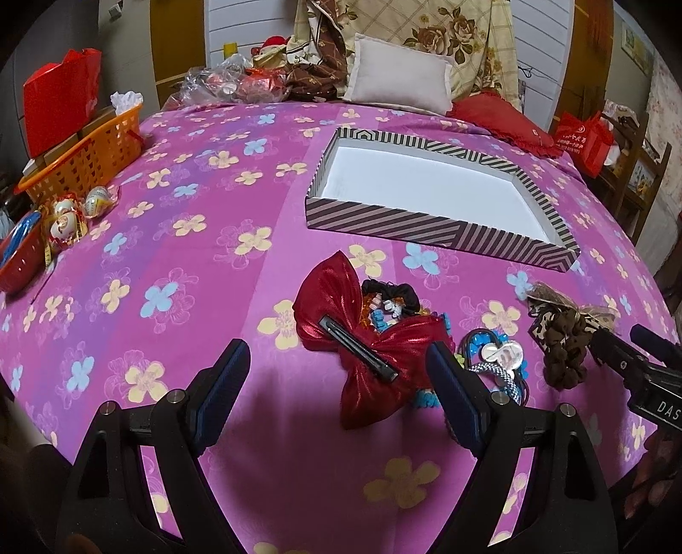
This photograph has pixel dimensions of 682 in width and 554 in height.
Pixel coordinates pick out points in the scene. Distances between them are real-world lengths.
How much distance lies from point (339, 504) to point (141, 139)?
2.211 feet

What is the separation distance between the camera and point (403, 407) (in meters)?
0.15

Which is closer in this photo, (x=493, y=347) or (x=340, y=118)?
(x=493, y=347)

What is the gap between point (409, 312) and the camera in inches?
6.93

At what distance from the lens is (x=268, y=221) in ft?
0.86

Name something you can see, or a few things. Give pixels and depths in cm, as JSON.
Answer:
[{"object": "red bow clip", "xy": [362, 344], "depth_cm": 14.5}, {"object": "bed", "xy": [178, 256], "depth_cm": 22.6}, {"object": "striped box", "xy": [439, 222], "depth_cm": 22.4}]

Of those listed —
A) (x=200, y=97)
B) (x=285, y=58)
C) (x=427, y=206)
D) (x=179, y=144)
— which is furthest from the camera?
(x=285, y=58)

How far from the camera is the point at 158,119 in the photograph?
1.730 ft

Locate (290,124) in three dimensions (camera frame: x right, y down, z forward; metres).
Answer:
(-0.099, -0.329, 0.487)

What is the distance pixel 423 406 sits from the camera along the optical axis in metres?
0.15

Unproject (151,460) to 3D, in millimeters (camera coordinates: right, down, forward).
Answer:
(-124, 121, 109)

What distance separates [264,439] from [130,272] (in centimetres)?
21.2

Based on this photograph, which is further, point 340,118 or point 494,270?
point 340,118

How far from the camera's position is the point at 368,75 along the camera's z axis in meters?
0.75

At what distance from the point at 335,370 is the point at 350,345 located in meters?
0.03

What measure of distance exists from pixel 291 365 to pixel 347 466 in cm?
7.6

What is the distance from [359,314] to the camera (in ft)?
0.51

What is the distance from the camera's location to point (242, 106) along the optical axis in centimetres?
63.7
